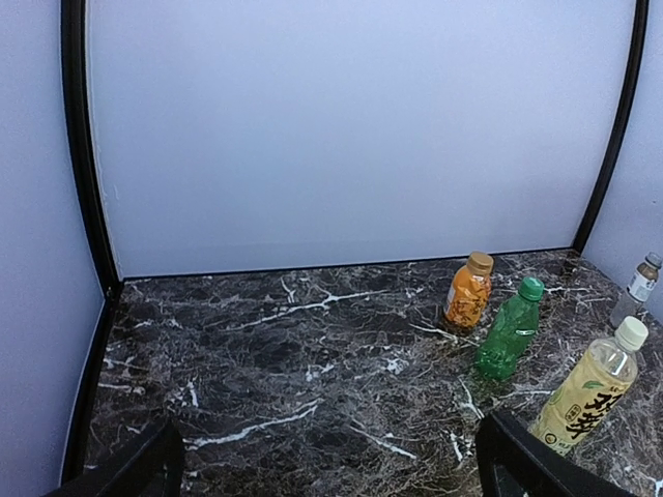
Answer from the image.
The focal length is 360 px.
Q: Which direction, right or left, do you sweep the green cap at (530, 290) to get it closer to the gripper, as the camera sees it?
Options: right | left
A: left
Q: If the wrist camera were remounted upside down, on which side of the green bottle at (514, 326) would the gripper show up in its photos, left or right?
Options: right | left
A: right
